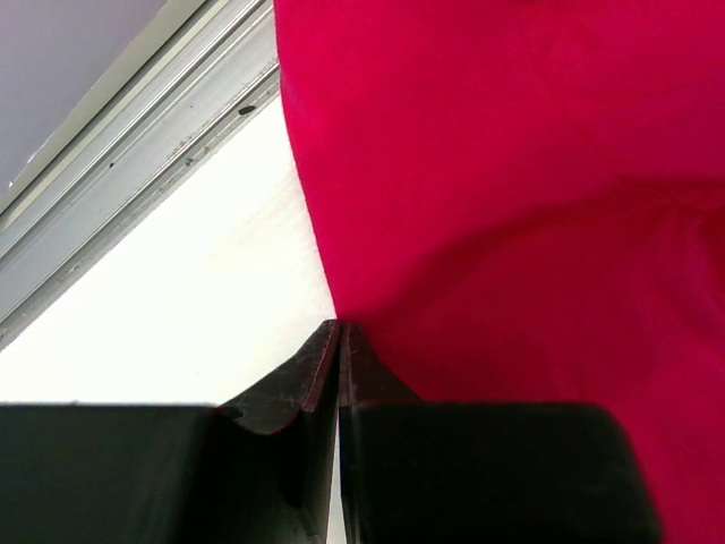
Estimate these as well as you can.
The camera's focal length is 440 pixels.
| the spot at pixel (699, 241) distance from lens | 118 millimeters |
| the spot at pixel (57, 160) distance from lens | 218 millimeters |
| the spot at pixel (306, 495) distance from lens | 61 millimeters |
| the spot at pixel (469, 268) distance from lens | 133 millimeters |
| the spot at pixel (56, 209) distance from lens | 217 millimeters |
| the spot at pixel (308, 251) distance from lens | 156 millimeters |
